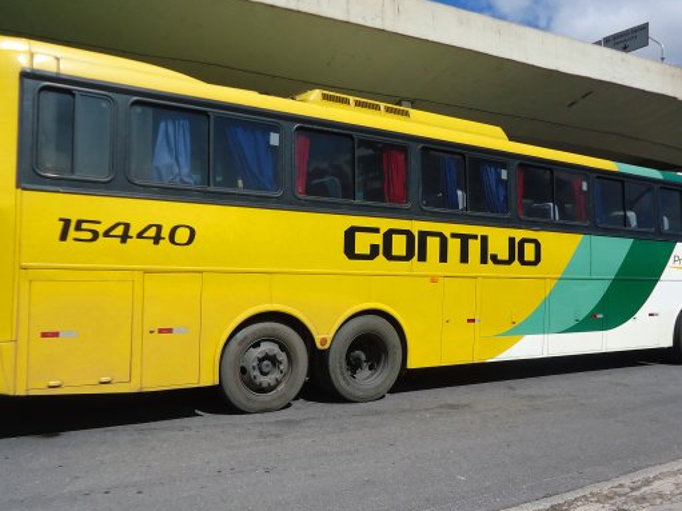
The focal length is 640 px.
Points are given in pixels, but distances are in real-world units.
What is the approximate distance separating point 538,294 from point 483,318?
3.65 feet

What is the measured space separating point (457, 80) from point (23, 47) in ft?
44.9

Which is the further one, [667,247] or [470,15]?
[470,15]

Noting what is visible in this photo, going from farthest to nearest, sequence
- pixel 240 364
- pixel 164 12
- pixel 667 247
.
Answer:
pixel 164 12, pixel 667 247, pixel 240 364

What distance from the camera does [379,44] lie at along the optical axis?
15.2 meters

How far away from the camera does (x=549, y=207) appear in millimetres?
9113

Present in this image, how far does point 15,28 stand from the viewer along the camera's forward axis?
1328 cm

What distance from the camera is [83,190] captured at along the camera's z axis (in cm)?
568

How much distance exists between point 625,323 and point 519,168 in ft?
11.3

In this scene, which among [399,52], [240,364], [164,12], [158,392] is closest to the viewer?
[240,364]

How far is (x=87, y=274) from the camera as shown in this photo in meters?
5.68

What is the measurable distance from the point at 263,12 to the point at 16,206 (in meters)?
9.44

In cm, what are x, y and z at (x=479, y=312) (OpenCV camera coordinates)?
(181, 75, 837)

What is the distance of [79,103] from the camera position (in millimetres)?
5739

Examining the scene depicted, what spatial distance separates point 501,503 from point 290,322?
3.11 metres

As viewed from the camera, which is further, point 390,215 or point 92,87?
point 390,215

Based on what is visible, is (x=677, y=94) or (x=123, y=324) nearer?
(x=123, y=324)

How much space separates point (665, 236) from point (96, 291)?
924 cm

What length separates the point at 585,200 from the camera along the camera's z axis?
31.5 ft

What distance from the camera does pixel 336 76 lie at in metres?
16.4

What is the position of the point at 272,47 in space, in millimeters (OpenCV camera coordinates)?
(-1564, -4790, 14668)

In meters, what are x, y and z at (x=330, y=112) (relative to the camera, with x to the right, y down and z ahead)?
(-0.12, -1.62, 7.23)

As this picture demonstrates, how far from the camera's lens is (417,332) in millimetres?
7774
